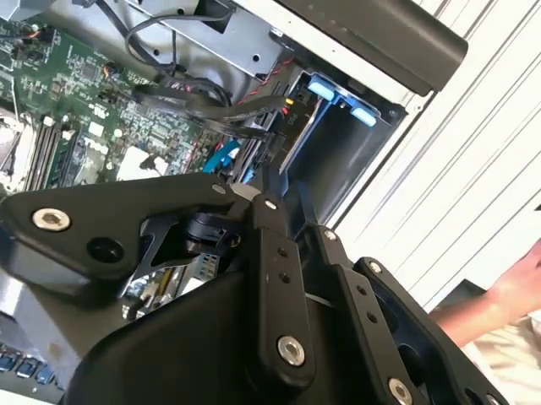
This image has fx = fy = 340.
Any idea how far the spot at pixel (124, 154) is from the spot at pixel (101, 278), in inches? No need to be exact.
I get 13in.
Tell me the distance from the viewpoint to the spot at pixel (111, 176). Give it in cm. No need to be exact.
The depth is 38cm.
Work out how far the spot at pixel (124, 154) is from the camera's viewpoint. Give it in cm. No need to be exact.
The depth is 37cm.
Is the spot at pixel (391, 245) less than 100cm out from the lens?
Yes.
